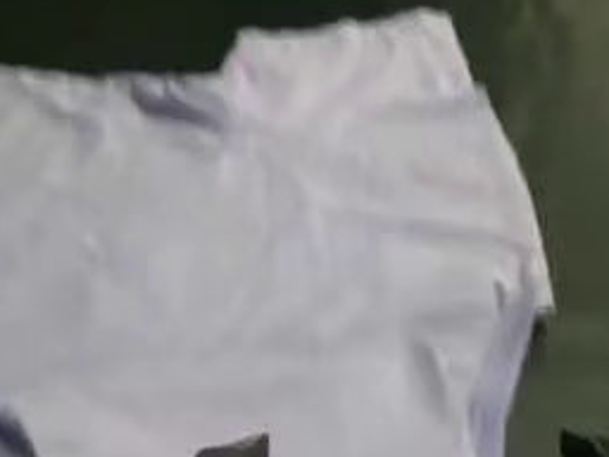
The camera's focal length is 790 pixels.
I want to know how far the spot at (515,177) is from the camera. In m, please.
0.45 m
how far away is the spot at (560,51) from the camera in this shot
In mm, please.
546 mm
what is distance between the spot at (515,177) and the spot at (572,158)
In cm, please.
4 cm
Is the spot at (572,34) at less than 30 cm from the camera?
No
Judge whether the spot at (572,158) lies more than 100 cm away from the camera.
No
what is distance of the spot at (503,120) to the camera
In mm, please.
494 mm
